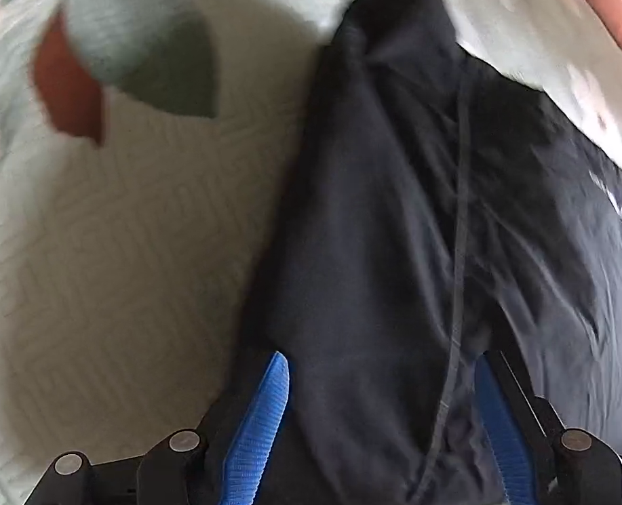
Question: Does the camera see pixel x=475, y=339 from a shorter distance than pixel x=110, y=177? Write 1 for yes and 0 for no.
Answer: 1

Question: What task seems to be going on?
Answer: The gripper seems to be handling a piece of clothing, perhaps to fold or straighten it.

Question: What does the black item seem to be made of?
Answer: Thin woven fabric.

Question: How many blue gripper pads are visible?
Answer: There are two blue gripper pads.

Question: Can you estimate how far the black garment near x=427, y=261 is from pixel x=110, y=177 (cm)? Number only.
Answer: 15.5

